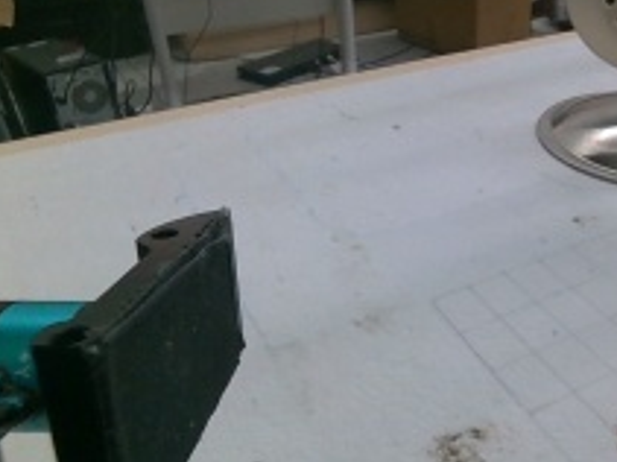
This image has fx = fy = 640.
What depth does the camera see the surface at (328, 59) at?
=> 94.9 inches
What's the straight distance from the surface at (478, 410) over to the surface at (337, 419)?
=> 2.0 inches
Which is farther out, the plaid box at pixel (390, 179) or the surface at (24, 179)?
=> plaid box not found
